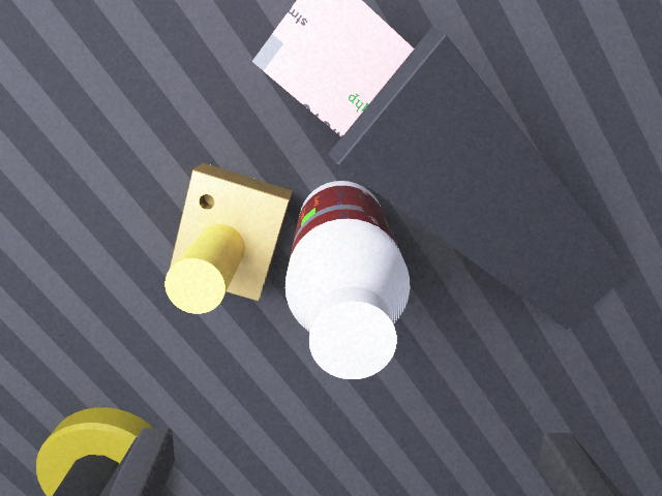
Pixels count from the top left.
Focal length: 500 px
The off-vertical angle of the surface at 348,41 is 90 deg.
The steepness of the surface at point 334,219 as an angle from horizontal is 90 deg.
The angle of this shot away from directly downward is 18 deg.
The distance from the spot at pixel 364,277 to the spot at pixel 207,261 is 8.4 cm.
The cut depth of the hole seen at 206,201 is 1.3 cm.
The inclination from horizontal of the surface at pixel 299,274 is 66 deg.
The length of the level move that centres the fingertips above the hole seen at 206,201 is 7.7 cm.
